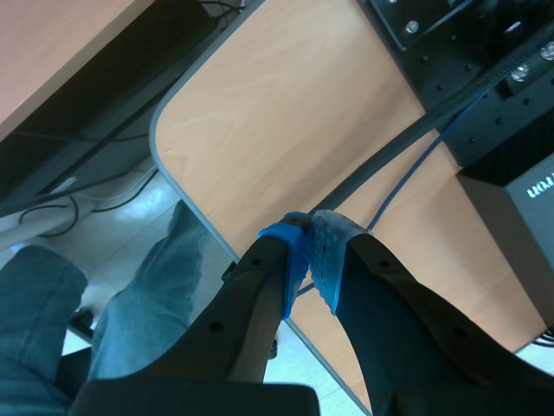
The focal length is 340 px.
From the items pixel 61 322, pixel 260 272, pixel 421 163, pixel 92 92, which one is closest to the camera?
pixel 260 272

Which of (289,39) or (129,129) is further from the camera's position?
(129,129)

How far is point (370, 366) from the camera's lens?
0.093 m

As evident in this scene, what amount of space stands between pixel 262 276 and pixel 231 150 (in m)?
0.263

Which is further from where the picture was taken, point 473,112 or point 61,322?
point 61,322

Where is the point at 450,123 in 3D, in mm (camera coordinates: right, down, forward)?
(163, -87, 323)

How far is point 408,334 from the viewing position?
0.075m

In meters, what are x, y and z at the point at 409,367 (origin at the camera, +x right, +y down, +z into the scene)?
(0.029, 0.034, 0.075)

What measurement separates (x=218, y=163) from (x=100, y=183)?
26.72 inches

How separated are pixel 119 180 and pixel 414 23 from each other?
0.989 m

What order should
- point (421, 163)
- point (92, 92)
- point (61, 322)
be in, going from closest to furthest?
point (421, 163), point (92, 92), point (61, 322)

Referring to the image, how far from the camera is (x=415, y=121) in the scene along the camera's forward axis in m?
0.330

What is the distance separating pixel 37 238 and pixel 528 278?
4.194ft

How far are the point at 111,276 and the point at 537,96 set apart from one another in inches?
47.37

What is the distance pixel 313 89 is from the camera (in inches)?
12.68

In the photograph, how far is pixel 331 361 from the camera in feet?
1.271

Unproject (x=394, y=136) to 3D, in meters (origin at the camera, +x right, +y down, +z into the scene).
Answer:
(0.112, -0.077, 0.333)

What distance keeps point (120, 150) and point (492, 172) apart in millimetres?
669

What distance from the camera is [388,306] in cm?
8.3

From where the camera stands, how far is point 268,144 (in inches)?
13.11

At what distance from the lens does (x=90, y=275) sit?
1.140 meters

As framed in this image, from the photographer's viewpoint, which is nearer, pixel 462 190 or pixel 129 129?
pixel 462 190

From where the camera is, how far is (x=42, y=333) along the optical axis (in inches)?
29.51
